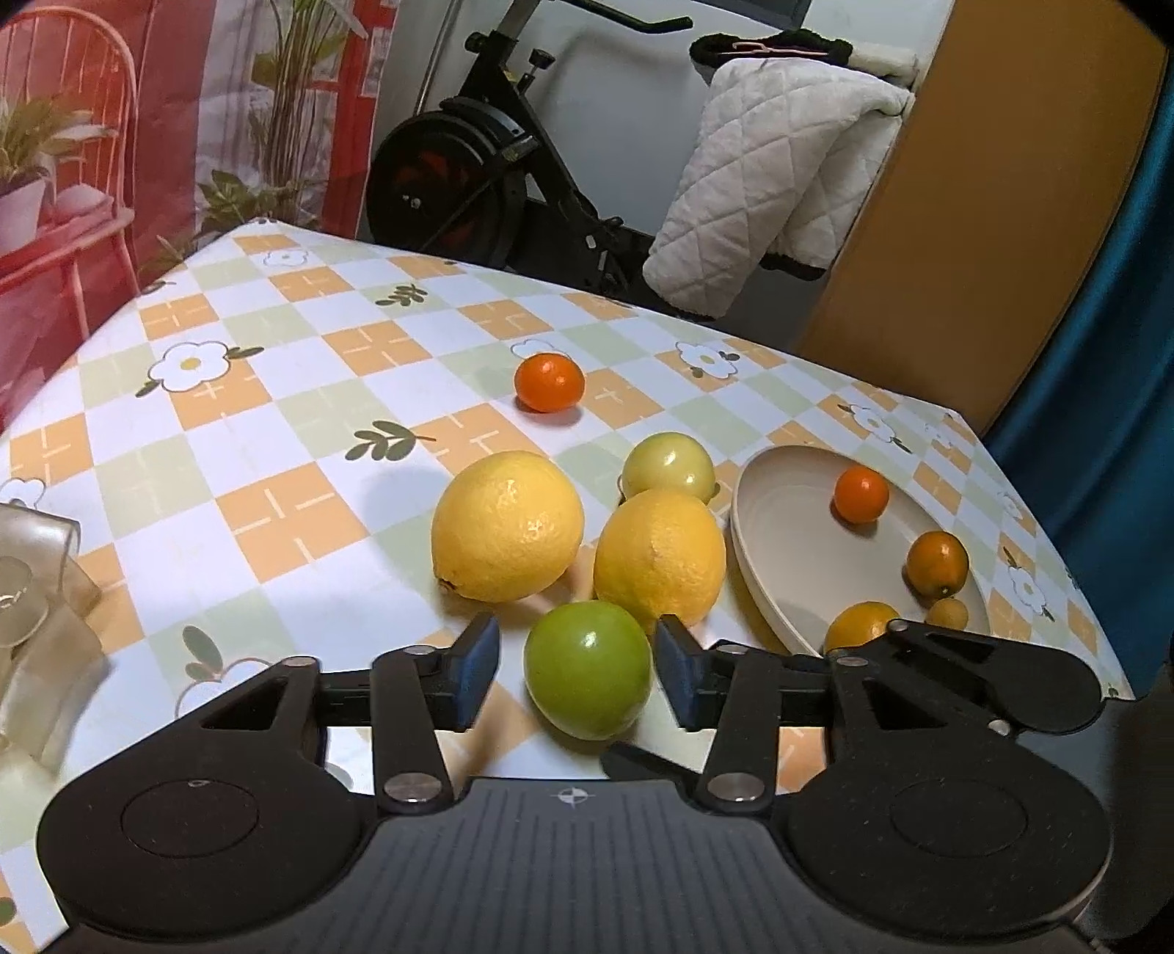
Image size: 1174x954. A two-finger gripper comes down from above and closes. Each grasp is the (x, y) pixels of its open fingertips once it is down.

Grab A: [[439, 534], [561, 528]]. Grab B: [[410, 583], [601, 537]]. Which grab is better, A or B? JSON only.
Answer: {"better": "B", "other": "too_narrow"}

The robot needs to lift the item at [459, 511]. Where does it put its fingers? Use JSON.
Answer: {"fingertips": [[405, 525], [602, 565]]}

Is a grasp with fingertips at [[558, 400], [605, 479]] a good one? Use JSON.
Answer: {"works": false, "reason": "finger_hits_object"}

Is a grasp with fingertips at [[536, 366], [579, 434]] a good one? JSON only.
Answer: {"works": true}

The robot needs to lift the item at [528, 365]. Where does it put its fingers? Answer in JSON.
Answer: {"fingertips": [[500, 384], [591, 405]]}

